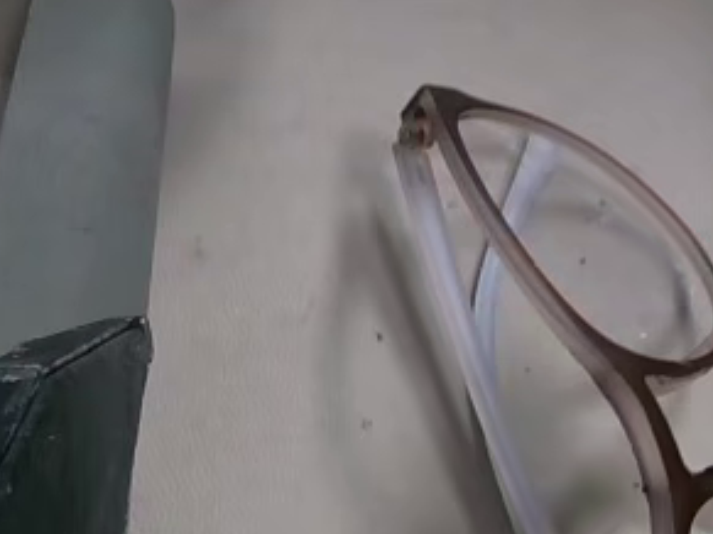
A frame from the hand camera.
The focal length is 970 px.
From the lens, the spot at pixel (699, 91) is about 17.5 cm away.
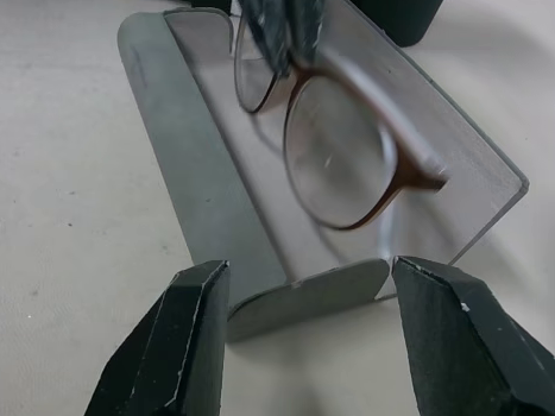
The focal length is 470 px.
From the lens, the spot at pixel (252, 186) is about 19.3 cm away.
